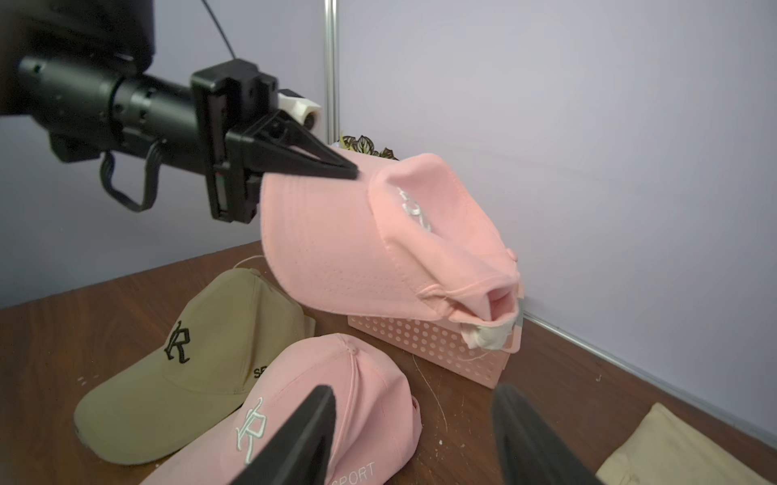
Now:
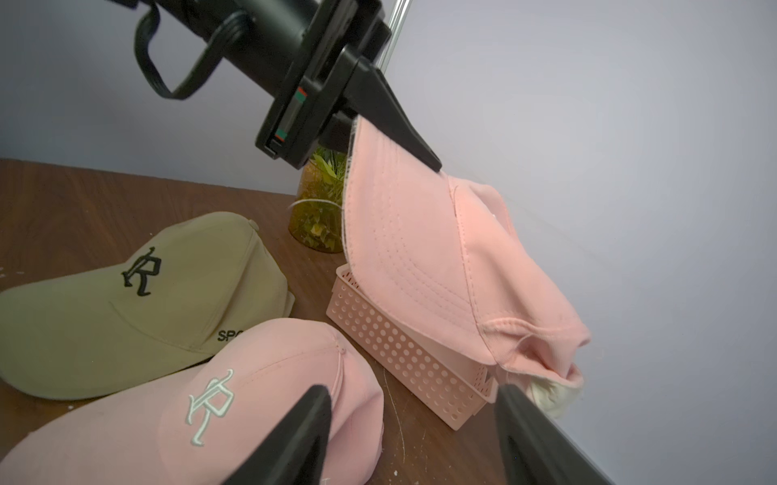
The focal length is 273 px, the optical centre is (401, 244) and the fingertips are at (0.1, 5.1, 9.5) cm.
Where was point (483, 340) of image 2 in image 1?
[426, 303]
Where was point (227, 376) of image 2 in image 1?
[258, 404]
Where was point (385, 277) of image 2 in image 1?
[319, 289]
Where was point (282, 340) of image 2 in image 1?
[297, 359]
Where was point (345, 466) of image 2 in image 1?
[385, 448]
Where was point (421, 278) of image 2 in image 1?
[349, 279]
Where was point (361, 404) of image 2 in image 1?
[384, 392]
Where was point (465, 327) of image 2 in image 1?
[406, 299]
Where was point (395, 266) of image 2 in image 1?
[323, 280]
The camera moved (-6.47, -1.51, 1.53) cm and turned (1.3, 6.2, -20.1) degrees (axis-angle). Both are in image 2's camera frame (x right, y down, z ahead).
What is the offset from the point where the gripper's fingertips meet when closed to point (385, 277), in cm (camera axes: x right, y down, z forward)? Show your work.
Same point in image 1: (319, 289)
Lens distortion: small
With the camera's turn undone = (319, 289) rotated by (-1.3, -6.2, 20.1) degrees = (274, 260)
Parallax in x = 274 - 385 = -111 px
Pixels from centre = 274 - 401 = -127 px
Depth = (focal length * move right - pixels from centre * move ahead) / parallax = (273 * (-6.47) - (-127) * 1.53) / (-111) = (-1766.31 - (-194.31)) / (-111) = -1572 / (-111) = 14.2 cm
Right of the camera = (x - centre x) * depth / focal length = (385 - 401) * 14.2 / 273 = -0.8 cm
Down from the camera = (y - centre y) * depth / focal length = (277 - 244) * 14.2 / 273 = 1.7 cm
From the fingertips = (right, down, depth) - fingertips = (-0.8, 1.7, 14.2) - (0.1, 5.1, 9.5) = (-0.9, -3.4, 4.7) cm
Between the fingers? no
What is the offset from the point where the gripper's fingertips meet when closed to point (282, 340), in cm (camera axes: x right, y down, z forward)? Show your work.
Same point in image 1: (297, 359)
Lens distortion: small
With the camera's turn undone = (297, 359) rotated by (-1.3, -6.2, 20.1) degrees = (224, 322)
Parallax in x = 224 - 282 = -58 px
Pixels from centre = 224 - 401 = -177 px
Depth = (focal length * move right - pixels from centre * move ahead) / parallax = (273 * (-6.47) - (-177) * 1.53) / (-58) = (-1766.31 - (-270.81)) / (-58) = -1495.5 / (-58) = 25.8 cm
Right of the camera: about -11.4 cm
Down from the camera: about 8.6 cm
From the fingertips = (right, down, depth) - fingertips = (-11.4, 8.6, 25.8) - (0.1, 5.1, 9.5) = (-11.5, 3.5, 16.3) cm
Between the fingers? no
